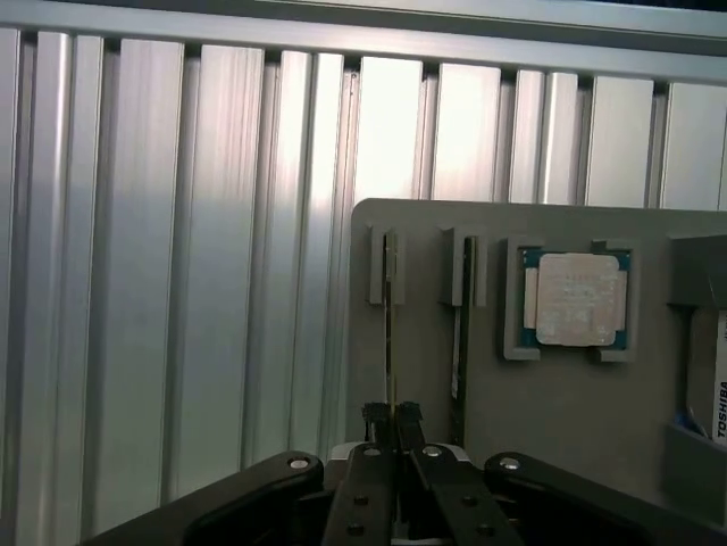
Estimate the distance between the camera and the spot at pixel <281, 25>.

roughly 22.2 cm

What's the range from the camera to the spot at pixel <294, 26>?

roughly 22.2 cm

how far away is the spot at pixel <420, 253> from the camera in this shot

roughly 21.9 cm

